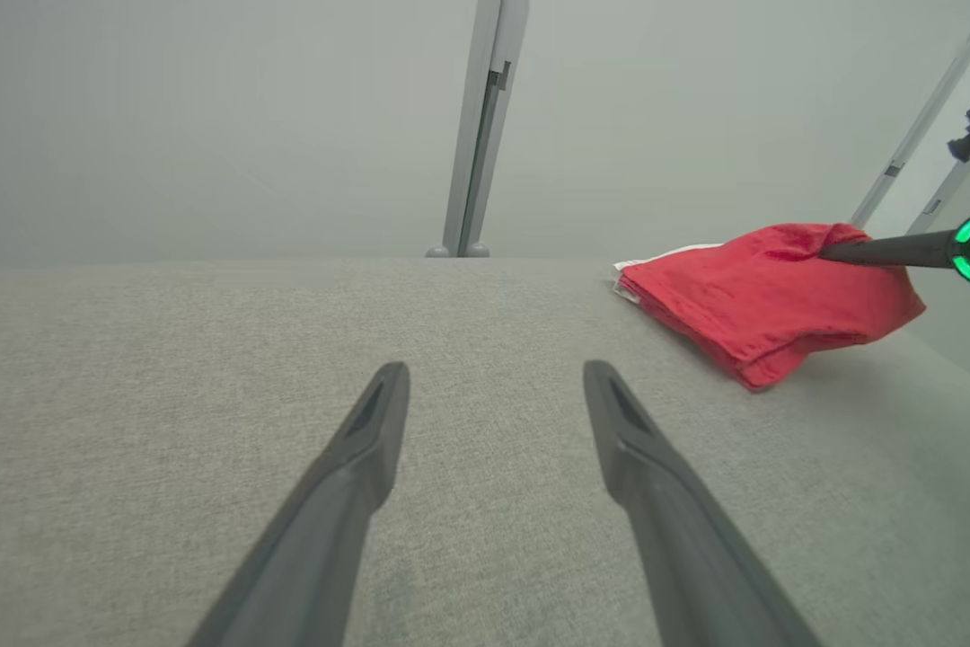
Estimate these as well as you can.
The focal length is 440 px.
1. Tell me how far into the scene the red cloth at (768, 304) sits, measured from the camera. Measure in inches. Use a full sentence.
The range from the camera to the red cloth at (768, 304) is 12.2 in.
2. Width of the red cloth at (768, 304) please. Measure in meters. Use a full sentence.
For the red cloth at (768, 304), the width is 0.160 m.
